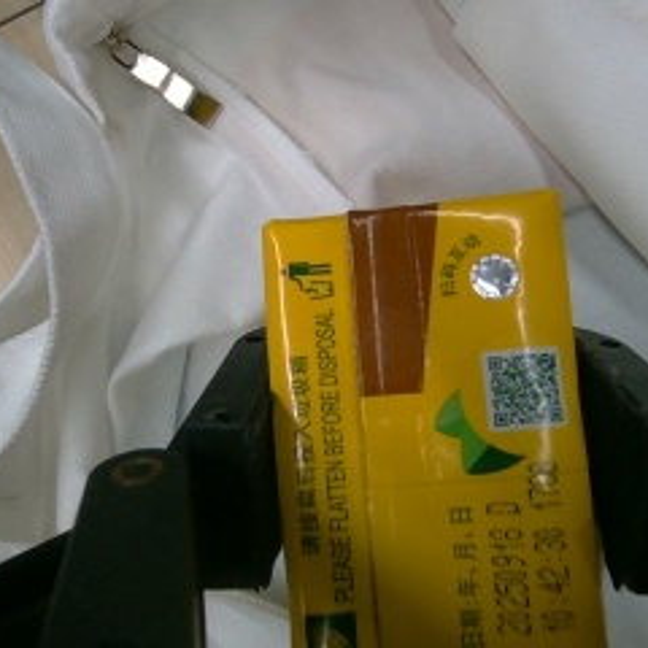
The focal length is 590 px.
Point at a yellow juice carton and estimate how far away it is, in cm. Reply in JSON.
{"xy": [392, 274], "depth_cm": 6.7}
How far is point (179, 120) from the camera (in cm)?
17.0
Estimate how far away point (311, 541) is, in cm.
6.9
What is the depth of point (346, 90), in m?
0.17
